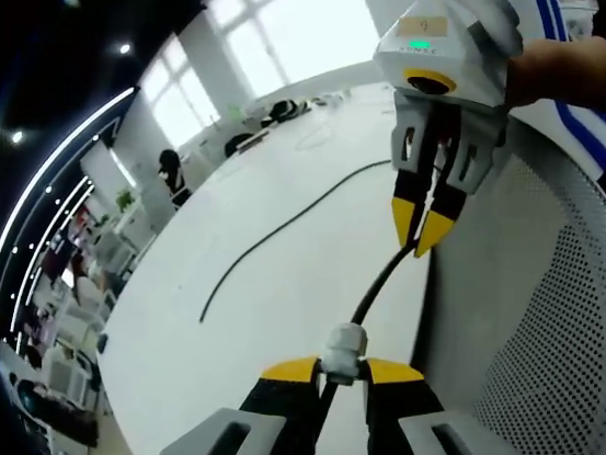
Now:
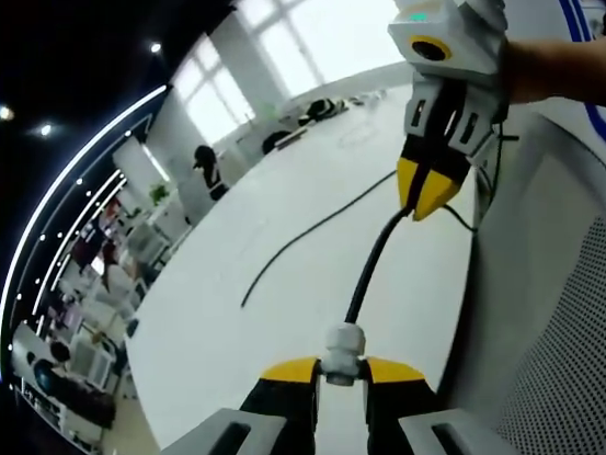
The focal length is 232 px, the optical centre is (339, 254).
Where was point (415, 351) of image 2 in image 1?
hidden
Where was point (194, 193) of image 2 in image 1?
[158, 199]
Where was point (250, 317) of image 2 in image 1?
[212, 328]
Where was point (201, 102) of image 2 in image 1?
[167, 104]
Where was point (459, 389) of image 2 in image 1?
hidden
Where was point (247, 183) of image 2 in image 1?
[208, 189]
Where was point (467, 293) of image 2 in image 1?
[429, 296]
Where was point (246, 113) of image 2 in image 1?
[211, 115]
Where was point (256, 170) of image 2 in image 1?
[218, 175]
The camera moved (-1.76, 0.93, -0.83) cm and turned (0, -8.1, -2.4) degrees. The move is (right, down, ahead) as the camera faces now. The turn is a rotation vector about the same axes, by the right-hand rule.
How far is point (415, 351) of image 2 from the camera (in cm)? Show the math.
In image 1: hidden, so can't triangulate
Depth by eye ≈ 27.3 cm
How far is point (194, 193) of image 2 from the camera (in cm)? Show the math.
In image 1: (158, 199)
Lens distortion: too large to triangulate
Depth by eye ≈ 125.7 cm
